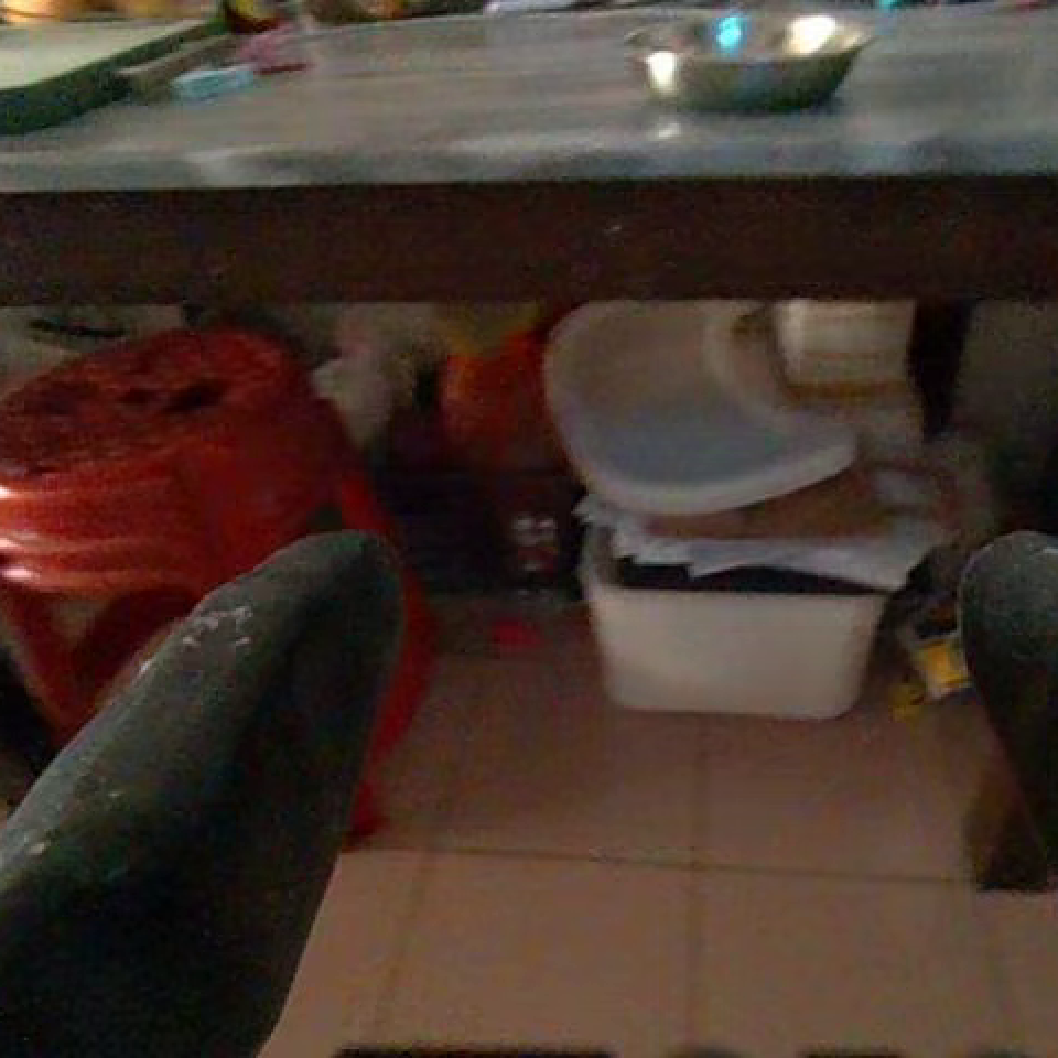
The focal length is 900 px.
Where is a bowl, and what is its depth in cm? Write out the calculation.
Position in the image: (739, 60)
Edges: (630, 57), (851, 64)
Size in pixels = √((851 − 630)² + (64 − 57)²) = 221 px
Physical size ≈ 10.8 cm
Distance from the camera = focal length × physical size ÷ size in pixels = 900 × 10.8 ÷ 221 = 44.0 cm
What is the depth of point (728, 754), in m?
1.01
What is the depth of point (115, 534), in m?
0.69
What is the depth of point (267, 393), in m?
0.77
